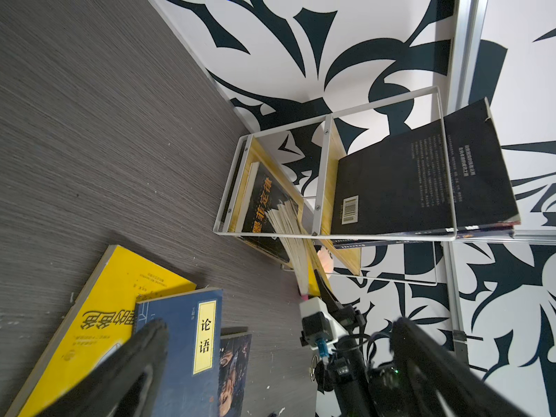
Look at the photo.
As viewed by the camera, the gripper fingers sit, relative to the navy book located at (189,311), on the right.
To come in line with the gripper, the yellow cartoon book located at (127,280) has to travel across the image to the right.
